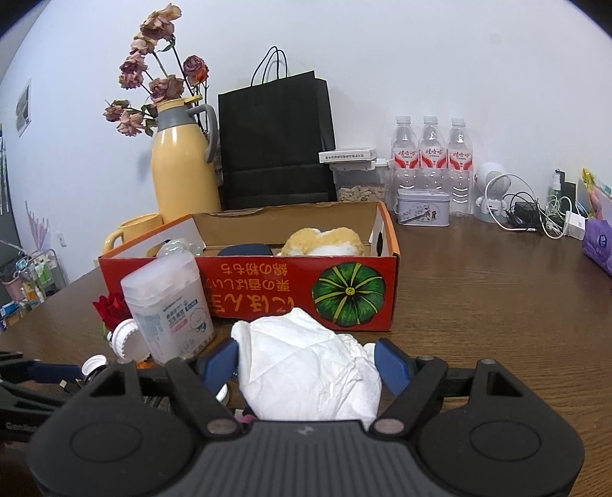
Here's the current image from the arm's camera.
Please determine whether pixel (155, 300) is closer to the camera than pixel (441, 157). yes
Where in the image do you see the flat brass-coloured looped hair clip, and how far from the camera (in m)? This image doesn't seem to have a flat brass-coloured looped hair clip in it.
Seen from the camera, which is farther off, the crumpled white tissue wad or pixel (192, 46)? pixel (192, 46)
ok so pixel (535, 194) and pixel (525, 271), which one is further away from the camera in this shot pixel (535, 194)
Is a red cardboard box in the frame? yes
